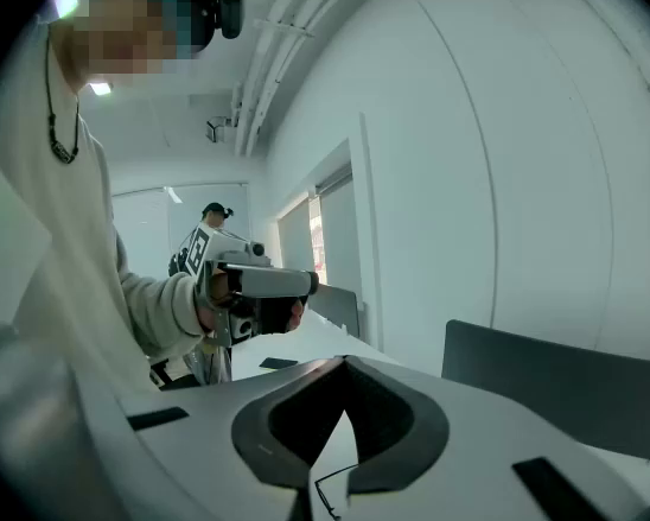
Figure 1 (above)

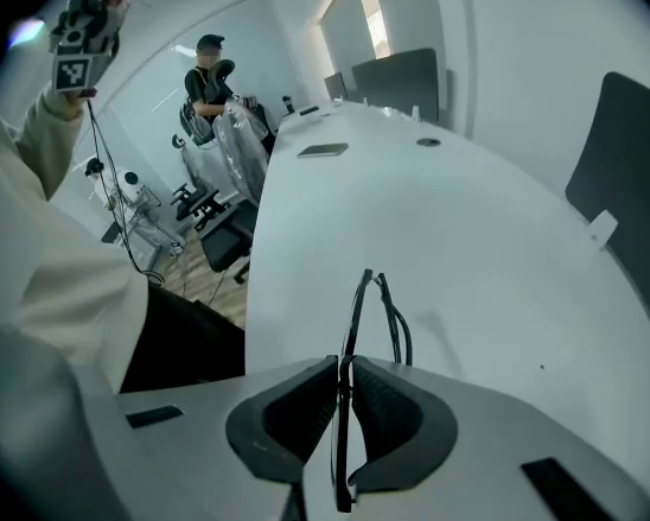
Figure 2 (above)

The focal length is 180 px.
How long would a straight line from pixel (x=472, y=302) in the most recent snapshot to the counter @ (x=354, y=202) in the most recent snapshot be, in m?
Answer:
0.25 meters.
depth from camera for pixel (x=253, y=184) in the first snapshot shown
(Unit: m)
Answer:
2.47 meters.
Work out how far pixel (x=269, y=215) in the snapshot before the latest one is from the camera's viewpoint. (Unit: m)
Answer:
2.60 meters.
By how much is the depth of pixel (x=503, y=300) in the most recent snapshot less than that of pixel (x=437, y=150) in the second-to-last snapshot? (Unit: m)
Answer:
0.33 meters.
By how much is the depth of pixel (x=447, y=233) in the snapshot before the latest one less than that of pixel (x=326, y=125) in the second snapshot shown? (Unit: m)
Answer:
0.28 meters.
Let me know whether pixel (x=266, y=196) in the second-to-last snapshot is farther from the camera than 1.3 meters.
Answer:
Yes.
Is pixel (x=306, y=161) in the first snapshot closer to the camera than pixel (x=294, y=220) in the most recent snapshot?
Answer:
No.
